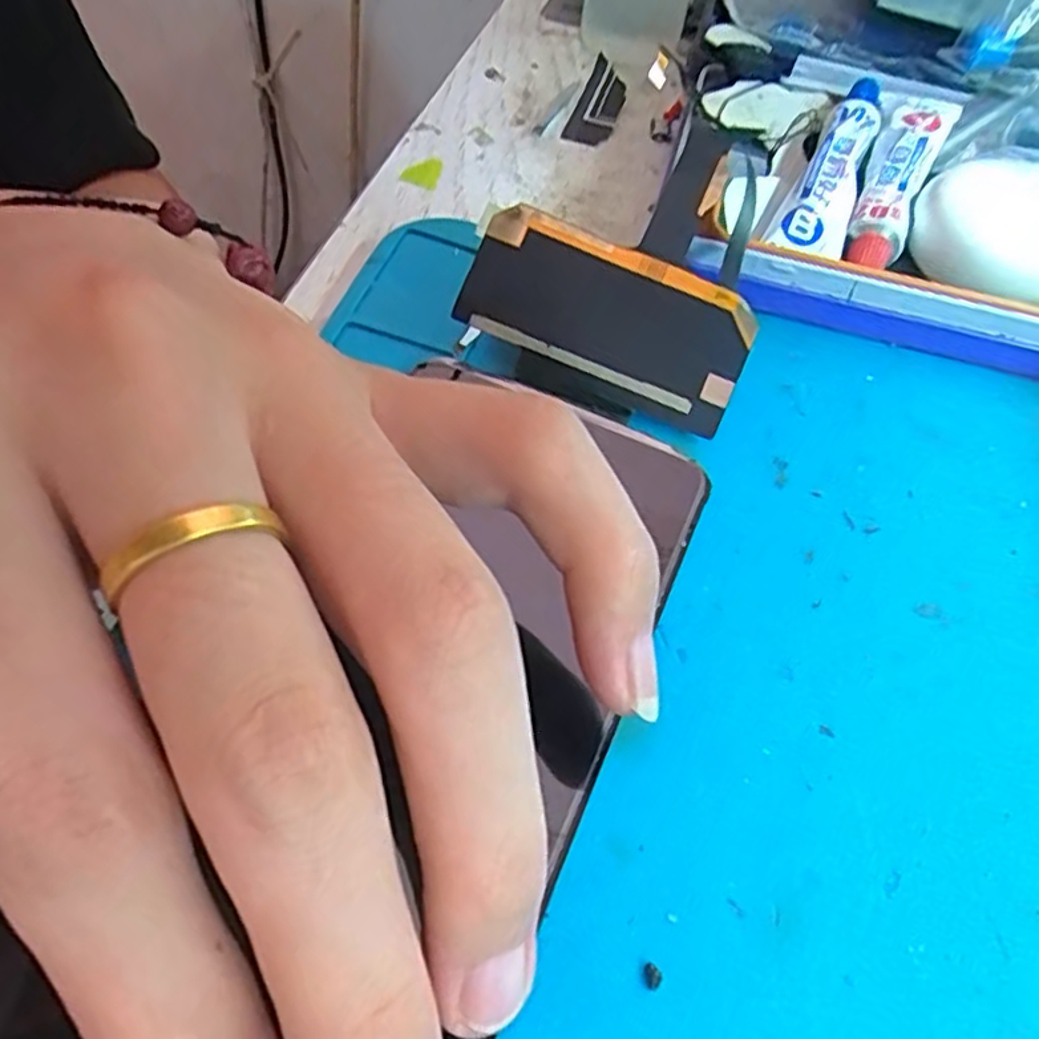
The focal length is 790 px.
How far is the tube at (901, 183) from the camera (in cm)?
22.3
